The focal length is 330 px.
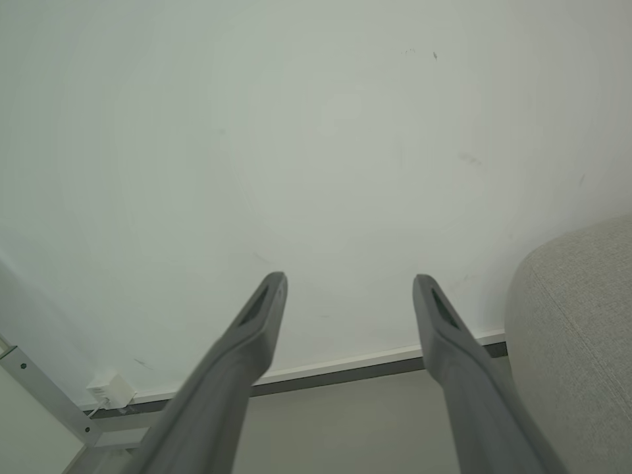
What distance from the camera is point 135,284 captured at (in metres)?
0.768

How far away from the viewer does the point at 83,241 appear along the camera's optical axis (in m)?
0.748

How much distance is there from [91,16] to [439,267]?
2.353 ft

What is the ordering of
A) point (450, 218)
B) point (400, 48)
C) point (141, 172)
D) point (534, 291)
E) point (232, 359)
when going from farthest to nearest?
1. point (141, 172)
2. point (450, 218)
3. point (400, 48)
4. point (534, 291)
5. point (232, 359)

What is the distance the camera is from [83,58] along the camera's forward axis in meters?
0.579

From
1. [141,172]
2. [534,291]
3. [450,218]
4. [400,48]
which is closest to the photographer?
[534,291]

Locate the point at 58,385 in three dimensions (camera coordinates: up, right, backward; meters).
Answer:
(-0.458, -0.793, -1.010)

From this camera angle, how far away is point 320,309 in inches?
27.39

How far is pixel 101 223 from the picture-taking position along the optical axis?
2.350 feet

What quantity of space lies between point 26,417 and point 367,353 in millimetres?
788

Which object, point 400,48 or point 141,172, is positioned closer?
point 400,48

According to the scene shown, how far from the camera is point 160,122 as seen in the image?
23.49 inches

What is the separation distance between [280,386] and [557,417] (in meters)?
0.682

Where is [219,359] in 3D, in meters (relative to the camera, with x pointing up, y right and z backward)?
(-0.029, -0.023, -0.077)

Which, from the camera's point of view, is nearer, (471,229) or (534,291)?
(534,291)

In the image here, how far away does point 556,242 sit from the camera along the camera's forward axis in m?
0.387

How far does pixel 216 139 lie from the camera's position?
0.588m

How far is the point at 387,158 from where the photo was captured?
0.536 m

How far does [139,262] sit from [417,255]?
59.6 cm

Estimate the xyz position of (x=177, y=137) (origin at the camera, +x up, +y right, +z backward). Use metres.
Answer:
(0.172, -0.241, -0.602)

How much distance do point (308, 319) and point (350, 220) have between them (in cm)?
26.0

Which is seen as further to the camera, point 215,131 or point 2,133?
point 2,133

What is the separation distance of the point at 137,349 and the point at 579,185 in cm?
105.4
